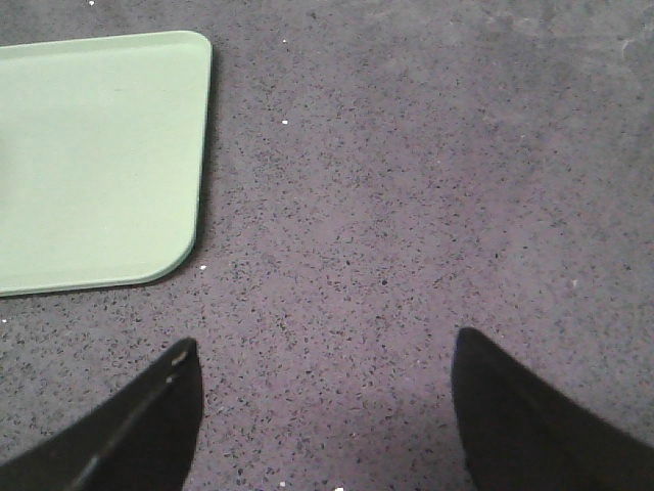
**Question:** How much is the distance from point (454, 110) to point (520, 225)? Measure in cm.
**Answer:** Just about 11.8 centimeters.

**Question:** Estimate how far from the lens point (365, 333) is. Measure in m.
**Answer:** Somewhere near 0.295 meters.

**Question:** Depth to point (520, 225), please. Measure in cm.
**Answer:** The camera is 33.3 centimeters from point (520, 225).

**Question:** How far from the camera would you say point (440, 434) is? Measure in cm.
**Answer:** Maybe 26.1 centimeters.

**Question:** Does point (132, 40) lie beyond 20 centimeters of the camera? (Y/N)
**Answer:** Y

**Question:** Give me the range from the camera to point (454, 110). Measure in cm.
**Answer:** Estimated at 40.2 centimeters.

